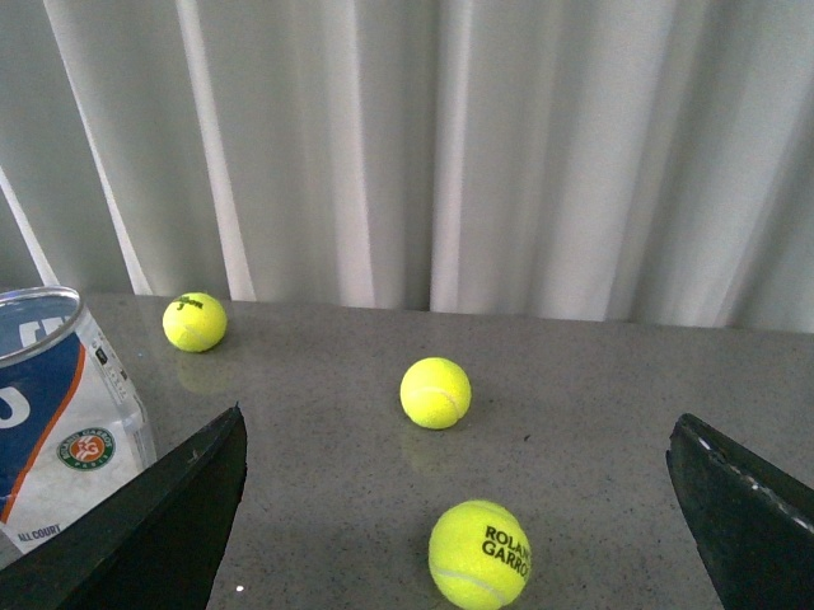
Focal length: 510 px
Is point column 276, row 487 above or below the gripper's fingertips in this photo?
Below.

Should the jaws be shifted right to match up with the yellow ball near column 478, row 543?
Yes.

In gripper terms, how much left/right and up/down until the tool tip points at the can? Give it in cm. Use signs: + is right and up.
[-18.4, -11.5]

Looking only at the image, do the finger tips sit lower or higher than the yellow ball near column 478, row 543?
Higher.

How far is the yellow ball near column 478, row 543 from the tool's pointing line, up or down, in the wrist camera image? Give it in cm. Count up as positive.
-21.9

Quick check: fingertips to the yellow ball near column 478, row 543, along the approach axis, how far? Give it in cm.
12.8

